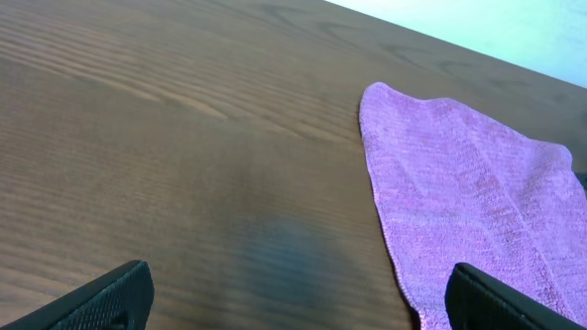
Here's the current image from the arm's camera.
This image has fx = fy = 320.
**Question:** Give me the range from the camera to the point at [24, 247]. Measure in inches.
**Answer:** 7.6 in

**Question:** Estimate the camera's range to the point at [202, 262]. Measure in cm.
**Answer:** 21.6 cm

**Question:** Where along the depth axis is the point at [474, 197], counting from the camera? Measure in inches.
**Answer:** 13.1 in

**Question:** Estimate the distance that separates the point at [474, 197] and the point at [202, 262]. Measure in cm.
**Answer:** 27.7 cm

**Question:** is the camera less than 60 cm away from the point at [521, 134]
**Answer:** yes

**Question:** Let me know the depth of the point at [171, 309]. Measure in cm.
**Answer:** 19.3 cm

